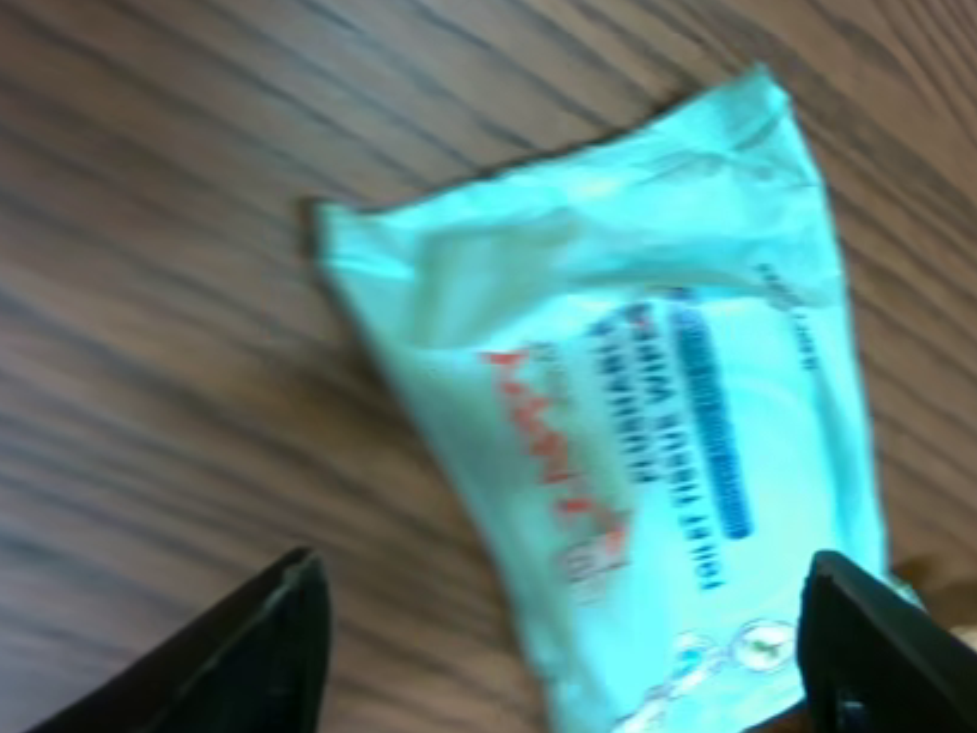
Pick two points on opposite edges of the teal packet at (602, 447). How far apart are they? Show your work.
Actual span: about 7.8 cm
Opposite edges: (461, 492), (857, 368)
Apparent span = sqrt((857 - 461)^2 + (492 - 368)^2) = 415 px
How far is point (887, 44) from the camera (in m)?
0.16
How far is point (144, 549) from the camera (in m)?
0.12
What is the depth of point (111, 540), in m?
0.12
